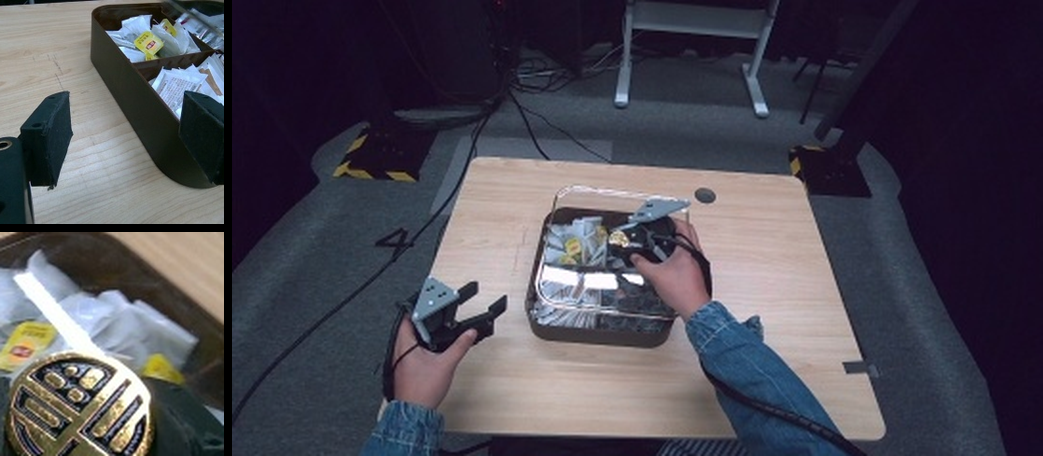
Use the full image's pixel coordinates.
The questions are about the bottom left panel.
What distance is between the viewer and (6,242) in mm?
240

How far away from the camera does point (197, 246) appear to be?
1.203 feet

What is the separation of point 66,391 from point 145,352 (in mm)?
135

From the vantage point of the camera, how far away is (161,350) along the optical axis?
0.230 m

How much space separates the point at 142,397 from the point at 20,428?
2.8cm

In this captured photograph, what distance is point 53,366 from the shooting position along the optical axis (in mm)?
98

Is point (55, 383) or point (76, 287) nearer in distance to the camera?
point (55, 383)

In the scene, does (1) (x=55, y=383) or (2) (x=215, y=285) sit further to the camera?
(2) (x=215, y=285)

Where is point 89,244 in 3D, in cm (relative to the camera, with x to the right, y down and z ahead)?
(-1.4, -5.8, 25.4)

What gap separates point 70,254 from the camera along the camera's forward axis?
0.259 meters

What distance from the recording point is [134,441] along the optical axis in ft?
0.289

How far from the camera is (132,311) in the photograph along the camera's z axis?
0.226m

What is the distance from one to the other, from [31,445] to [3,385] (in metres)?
0.017

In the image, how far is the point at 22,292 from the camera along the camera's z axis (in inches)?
9.28

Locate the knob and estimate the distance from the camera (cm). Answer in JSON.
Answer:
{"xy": [78, 422], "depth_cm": 9.0}

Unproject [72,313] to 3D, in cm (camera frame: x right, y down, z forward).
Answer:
(-2.1, -1.5, 22.2)

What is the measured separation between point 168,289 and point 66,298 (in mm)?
55

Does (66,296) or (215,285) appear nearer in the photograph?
(66,296)
